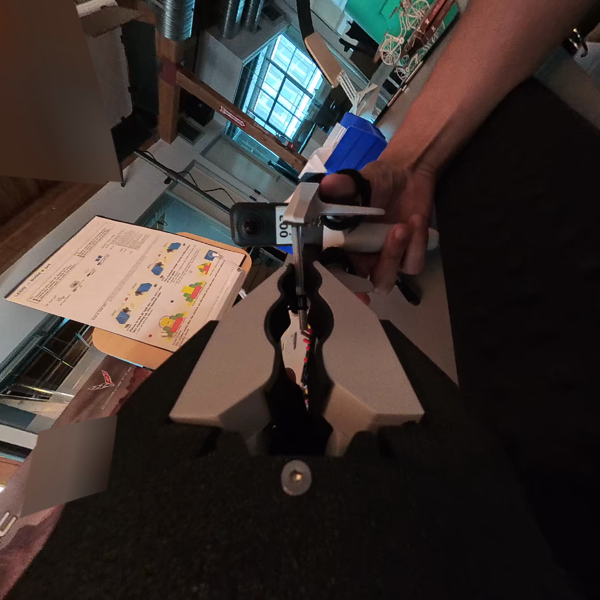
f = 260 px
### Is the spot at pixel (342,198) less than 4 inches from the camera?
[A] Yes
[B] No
[B] No

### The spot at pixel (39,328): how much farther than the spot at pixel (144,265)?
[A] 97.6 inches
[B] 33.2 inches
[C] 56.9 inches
[A] 97.6 inches

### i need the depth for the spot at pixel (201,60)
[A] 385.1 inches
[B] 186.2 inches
[B] 186.2 inches

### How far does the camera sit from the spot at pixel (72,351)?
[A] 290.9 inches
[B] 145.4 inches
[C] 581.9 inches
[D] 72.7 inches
[B] 145.4 inches

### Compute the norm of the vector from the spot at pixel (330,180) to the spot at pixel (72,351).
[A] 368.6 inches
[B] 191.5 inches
[B] 191.5 inches

